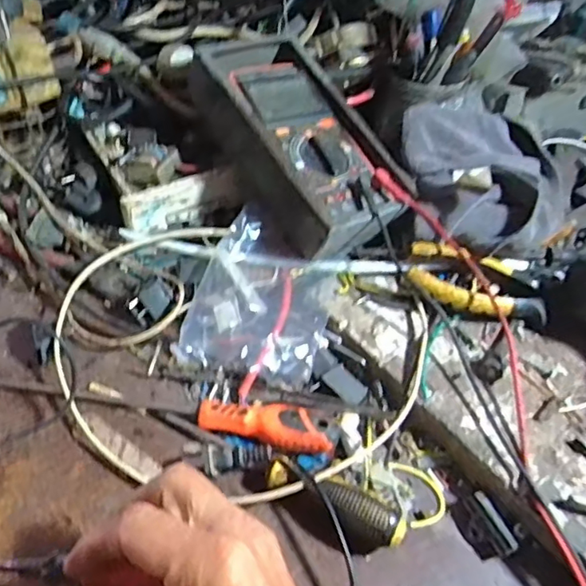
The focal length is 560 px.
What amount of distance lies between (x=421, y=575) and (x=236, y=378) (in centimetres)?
17.5

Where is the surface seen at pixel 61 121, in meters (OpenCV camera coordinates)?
(-0.227, -0.168, 0.540)

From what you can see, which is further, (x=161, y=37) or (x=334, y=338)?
(x=161, y=37)

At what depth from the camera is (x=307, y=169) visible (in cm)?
46.4

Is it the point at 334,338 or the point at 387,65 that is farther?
the point at 387,65

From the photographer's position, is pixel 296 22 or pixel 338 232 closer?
pixel 338 232

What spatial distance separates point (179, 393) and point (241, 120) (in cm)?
22.8

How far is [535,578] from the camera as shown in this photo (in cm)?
33.9

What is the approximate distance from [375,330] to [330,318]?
0.113 feet

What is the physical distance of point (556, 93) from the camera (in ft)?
1.889

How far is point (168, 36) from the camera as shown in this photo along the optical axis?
1.900 ft

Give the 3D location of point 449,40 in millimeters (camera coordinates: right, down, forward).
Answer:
(144, -235, 539)

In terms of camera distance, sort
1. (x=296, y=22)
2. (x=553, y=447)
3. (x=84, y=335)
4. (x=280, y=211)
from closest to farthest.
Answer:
1. (x=553, y=447)
2. (x=84, y=335)
3. (x=280, y=211)
4. (x=296, y=22)

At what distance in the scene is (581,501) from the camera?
1.111 feet

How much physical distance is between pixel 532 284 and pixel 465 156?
0.117 meters

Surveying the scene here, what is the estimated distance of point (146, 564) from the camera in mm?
223

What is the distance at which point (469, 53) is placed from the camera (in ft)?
1.836

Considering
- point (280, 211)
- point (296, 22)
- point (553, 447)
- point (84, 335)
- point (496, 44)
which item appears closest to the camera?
point (553, 447)

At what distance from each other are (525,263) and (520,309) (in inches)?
2.28

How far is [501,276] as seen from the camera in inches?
17.46

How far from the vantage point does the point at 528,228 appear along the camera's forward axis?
42.4 centimetres

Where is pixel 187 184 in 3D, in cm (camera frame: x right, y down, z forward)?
(-9.5, -9.6, 49.8)

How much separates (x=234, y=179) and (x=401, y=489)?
0.309 meters
